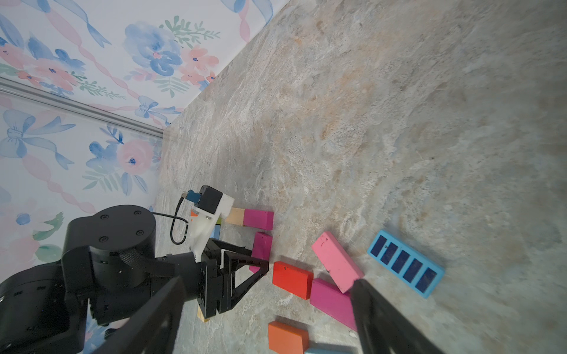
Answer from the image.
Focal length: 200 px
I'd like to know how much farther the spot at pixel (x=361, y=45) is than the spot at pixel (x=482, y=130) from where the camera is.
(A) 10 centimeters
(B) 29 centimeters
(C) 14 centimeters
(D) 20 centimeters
A
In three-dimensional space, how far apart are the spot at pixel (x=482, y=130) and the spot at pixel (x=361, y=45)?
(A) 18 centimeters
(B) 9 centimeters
A
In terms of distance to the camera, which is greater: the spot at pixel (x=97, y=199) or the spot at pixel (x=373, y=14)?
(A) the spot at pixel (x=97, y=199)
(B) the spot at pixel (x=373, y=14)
A
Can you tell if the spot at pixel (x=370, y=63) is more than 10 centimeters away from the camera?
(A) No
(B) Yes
B
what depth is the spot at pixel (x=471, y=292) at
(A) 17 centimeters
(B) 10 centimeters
A
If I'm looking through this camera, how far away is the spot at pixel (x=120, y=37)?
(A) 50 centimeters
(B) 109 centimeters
A
